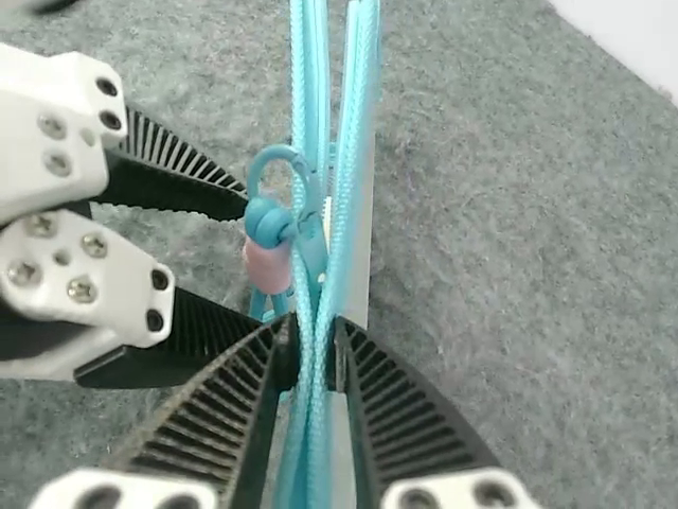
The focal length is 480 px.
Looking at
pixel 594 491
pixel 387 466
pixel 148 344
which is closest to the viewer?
pixel 387 466

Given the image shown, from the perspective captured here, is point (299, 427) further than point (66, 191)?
Yes

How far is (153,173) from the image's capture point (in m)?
0.13

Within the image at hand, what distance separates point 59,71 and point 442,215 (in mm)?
217

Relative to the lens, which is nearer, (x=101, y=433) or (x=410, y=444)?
(x=410, y=444)

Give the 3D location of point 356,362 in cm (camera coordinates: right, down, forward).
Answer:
(0.2, 2.5, 11.2)

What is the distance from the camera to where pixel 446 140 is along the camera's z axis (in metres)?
0.31

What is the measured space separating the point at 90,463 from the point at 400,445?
0.550 feet

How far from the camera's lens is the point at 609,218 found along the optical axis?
320mm

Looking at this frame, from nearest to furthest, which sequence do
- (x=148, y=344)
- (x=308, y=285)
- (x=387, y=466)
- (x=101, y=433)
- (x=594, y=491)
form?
(x=387, y=466) < (x=148, y=344) < (x=308, y=285) < (x=101, y=433) < (x=594, y=491)

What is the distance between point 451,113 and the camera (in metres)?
0.32

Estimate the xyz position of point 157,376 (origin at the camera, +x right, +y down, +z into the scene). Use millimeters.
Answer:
(-47, 30, 116)

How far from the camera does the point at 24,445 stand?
0.634 ft

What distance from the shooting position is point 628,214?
32.6 centimetres

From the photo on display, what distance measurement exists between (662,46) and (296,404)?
16.33 inches

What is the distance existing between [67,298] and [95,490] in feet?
0.13

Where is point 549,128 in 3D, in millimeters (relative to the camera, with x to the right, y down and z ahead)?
(142, -90, 342)

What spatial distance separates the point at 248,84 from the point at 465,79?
6.05 inches

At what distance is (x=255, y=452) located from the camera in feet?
0.29

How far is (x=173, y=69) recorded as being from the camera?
28.4 centimetres

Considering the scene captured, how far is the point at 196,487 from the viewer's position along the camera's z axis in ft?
0.24

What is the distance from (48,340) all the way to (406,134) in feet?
0.81

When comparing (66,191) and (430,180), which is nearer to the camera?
(66,191)
